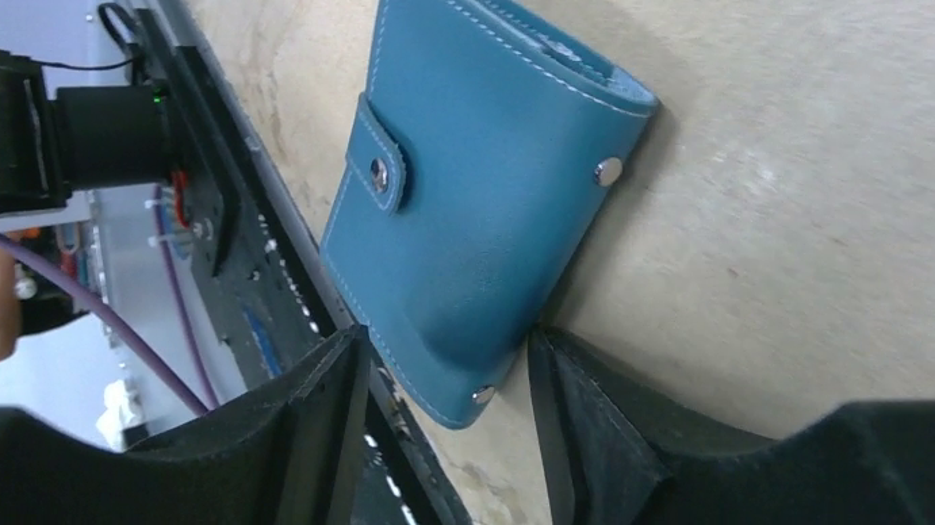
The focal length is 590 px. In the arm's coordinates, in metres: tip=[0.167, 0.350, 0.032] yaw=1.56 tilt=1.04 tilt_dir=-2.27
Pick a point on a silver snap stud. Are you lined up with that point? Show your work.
Silver snap stud: at (609, 169)
Spot straight below the gripper: (458, 348)
Gap right in the image: about 0.038 m
Gap up in the image: about 0.047 m
Image right, in the arm's axes = (cos(yaw), sin(yaw)) = (cos(1.56), sin(1.56)) = (0.011, 1.000)
Image up, in the arm's axes = (-sin(yaw), cos(yaw)) = (-1.000, 0.011)
Move = gap right * image right + gap up * image up = 0.038 * (0.011, 1.000) + 0.047 * (-1.000, 0.011) = (-0.047, 0.039) m
Goal = tip + move = (0.167, 0.350) + (-0.047, 0.039) = (0.120, 0.389) m
Distance to move = sqrt((-0.047)^2 + 0.039^2) = 0.061 m
Lined up (within 0.02 m)? 0.061 >= 0.02, so no
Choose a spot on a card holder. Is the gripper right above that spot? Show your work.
Card holder: at (501, 119)
Spot straight below the gripper: (458, 348)
Gap right in the image: about 0.017 m
Gap up in the image: about 0.057 m
Image right, in the arm's axes = (cos(yaw), sin(yaw)) = (cos(1.56), sin(1.56)) = (0.011, 1.000)
Image up, in the arm's axes = (-sin(yaw), cos(yaw)) = (-1.000, 0.011)
Move = gap right * image right + gap up * image up = 0.017 * (0.011, 1.000) + 0.057 * (-1.000, 0.011) = (-0.057, 0.018) m
Goal = tip + move = (0.167, 0.350) + (-0.057, 0.018) = (0.110, 0.368) m
Distance to move = sqrt((-0.057)^2 + 0.018^2) = 0.060 m
Lined up (within 0.02 m)? 0.060 >= 0.02, so no
